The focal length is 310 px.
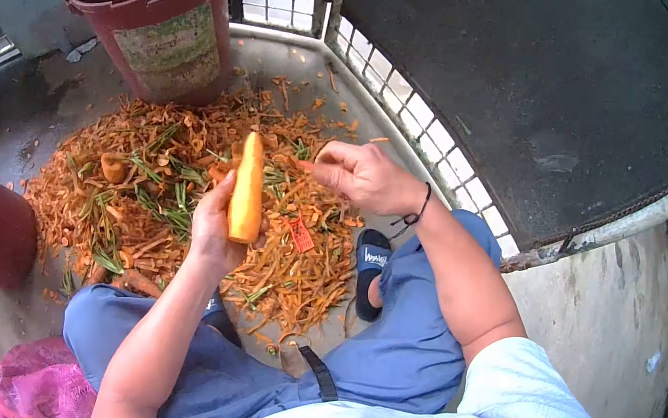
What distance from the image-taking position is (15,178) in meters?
0.69

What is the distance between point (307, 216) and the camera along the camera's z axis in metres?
0.85

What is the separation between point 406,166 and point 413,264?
0.60 m

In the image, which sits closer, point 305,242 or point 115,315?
point 115,315

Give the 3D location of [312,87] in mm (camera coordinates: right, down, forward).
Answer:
(-65, -430, 1036)

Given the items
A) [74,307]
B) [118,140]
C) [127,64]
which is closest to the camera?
[74,307]

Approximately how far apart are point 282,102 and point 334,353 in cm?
80.4

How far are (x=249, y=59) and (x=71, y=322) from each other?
1.03m

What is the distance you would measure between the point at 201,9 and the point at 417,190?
633 mm

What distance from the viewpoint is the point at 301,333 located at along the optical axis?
2.689ft

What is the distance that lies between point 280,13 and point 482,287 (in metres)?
1.07

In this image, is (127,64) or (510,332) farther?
(127,64)

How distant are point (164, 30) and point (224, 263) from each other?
559 mm

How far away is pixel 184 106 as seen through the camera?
0.83 m

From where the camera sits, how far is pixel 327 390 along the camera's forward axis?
15.90 inches

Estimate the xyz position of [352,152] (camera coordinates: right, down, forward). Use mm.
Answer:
(21, -63, 345)

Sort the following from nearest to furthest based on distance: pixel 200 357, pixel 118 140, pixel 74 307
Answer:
pixel 74 307, pixel 200 357, pixel 118 140

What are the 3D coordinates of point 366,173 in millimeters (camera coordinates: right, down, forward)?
(36, -38, 335)

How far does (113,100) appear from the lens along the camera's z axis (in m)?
0.87

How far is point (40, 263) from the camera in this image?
650 mm

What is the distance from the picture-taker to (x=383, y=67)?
3.813ft

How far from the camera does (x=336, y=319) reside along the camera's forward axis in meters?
0.85
